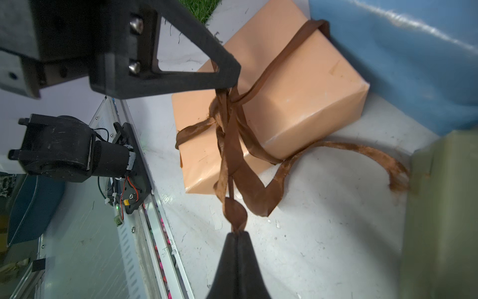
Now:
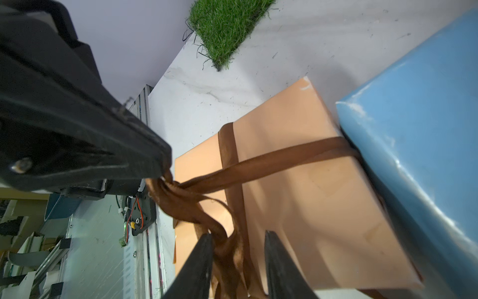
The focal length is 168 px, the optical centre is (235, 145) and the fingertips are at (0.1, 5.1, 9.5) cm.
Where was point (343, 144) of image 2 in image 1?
[312, 24]
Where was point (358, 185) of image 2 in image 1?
[322, 44]
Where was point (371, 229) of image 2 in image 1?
[333, 66]
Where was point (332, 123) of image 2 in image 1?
[303, 14]
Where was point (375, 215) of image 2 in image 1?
[336, 56]
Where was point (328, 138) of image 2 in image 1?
[303, 25]
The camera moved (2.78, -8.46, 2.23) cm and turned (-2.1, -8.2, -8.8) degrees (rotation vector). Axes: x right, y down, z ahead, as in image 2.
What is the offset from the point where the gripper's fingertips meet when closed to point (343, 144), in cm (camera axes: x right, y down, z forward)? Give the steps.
Match in image 1: (312, 24)
Lens distortion: small, but non-square pixels can throw off triangulation
Estimated depth ≈ 10.3 cm
Right of the camera = (x - centre x) × depth / focal length = (343 - 235) × 10.3 / 168 = 6.6 cm
Down from the camera = (y - centre y) × depth / focal length = (144 - 145) × 10.3 / 168 = -0.1 cm
Offset = (right, down, depth) - fingertips = (6.6, -0.1, 10.3) - (0.1, 5.1, 9.5) = (6.5, -5.2, 0.8) cm
Is that point where the fingertips would close? no
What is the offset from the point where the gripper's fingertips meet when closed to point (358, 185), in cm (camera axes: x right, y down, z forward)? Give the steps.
Match in image 1: (322, 44)
Lens distortion: small, but non-square pixels can throw off triangulation
Estimated depth ≈ 9.2 cm
Right of the camera ≈ 6.8 cm
Down from the camera ≈ 2.0 cm
Offset = (right, down, depth) - fingertips = (6.8, 2.0, 9.2) - (0.1, 5.1, 9.5) = (6.7, -3.1, -0.3) cm
Is that point where the fingertips would close? no
